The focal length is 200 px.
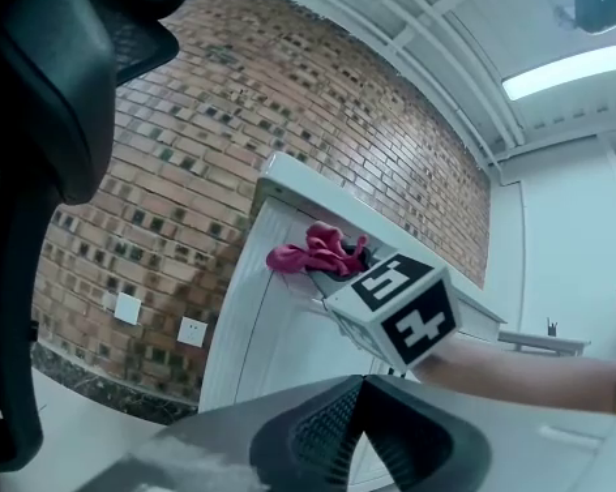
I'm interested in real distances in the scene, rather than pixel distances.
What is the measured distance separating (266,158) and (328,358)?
0.769 meters

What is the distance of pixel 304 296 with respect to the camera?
0.992 ft

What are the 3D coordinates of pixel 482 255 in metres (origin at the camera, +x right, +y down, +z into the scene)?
(1.542, 0.037, 1.338)

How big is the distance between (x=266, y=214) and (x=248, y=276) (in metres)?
0.093

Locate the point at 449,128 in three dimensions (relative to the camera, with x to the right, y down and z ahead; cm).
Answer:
(120.9, -113.7, 139.8)

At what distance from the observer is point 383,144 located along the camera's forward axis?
1.039m

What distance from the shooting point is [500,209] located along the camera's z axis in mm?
1398

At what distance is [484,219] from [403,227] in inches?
48.40

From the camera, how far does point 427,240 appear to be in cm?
107.2

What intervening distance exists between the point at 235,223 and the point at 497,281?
1968 mm

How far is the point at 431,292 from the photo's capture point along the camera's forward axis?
0.332 feet

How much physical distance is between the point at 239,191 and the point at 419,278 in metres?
0.762

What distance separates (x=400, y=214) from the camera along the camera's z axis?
39.90 inches

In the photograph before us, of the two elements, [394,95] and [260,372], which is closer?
[260,372]

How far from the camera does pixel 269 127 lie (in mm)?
826

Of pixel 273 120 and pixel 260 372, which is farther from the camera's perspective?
pixel 273 120

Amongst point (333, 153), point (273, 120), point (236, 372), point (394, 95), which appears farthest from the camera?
point (394, 95)

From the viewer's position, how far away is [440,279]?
101mm

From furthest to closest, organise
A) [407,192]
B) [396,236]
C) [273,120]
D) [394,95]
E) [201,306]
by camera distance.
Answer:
[394,95] > [407,192] > [273,120] > [201,306] > [396,236]

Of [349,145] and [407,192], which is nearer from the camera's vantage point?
[349,145]

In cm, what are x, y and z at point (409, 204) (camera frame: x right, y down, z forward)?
(57.7, -26.0, 105.0)

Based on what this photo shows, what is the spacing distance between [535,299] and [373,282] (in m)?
1.835

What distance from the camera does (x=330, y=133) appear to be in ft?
3.038
